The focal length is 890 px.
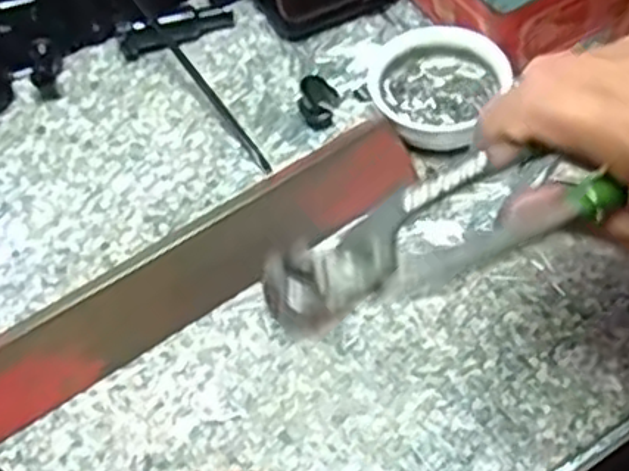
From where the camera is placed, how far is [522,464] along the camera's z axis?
1.179 ft

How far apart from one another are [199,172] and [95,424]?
143mm

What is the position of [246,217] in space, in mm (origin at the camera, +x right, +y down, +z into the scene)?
(-31, -9, 429)

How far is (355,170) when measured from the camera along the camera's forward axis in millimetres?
446

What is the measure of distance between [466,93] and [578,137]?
19.9cm

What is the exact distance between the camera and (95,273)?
1.454 ft

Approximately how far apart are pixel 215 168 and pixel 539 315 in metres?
0.186

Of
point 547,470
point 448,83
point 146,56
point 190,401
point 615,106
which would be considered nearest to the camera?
point 615,106

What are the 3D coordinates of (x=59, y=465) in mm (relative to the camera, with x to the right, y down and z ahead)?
(-106, 97, 386)

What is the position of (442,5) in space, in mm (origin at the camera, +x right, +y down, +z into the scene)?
(74, -131, 498)

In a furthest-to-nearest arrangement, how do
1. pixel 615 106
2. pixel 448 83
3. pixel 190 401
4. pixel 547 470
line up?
pixel 448 83 > pixel 190 401 > pixel 547 470 > pixel 615 106

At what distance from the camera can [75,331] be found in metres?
0.404

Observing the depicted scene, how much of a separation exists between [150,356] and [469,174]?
0.642ft

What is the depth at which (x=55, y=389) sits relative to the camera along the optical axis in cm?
40.3

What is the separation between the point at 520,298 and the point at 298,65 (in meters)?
0.195

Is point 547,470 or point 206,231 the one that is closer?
point 547,470

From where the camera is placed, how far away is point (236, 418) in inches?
15.28

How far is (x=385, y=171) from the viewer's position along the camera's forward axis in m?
0.448

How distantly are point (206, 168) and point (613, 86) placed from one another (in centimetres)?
24.9

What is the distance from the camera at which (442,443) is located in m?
0.369

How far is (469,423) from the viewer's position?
0.373 metres

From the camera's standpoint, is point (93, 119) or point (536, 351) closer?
point (536, 351)

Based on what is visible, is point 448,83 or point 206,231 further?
point 448,83
